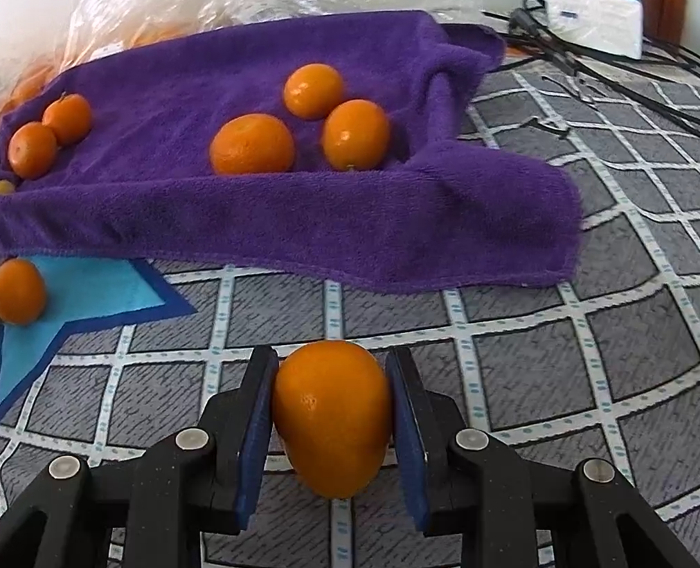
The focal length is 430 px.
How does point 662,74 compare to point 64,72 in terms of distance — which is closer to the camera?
point 662,74

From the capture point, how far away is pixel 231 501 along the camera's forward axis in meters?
0.067

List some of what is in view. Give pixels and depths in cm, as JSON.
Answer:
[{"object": "orange", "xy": [331, 415], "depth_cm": 9.6}, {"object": "purple towel", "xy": [253, 223], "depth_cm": 15.4}]

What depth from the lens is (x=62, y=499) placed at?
0.055 metres

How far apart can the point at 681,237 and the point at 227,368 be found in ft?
0.635

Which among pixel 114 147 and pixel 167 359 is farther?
pixel 114 147

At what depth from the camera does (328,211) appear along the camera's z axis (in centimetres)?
14.5

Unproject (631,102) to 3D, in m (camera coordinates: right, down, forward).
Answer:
(0.195, -0.119, 0.227)

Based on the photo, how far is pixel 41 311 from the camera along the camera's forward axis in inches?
6.38

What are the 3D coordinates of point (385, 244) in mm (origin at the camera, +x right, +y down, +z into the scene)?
(12, -13, 145)

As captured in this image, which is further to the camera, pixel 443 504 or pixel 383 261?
pixel 383 261

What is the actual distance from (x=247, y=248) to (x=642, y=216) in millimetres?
163

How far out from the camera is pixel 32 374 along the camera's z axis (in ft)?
0.473

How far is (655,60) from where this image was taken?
27.2cm

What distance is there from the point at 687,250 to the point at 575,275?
61 millimetres

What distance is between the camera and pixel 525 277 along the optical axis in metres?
0.144

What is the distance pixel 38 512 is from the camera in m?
0.051
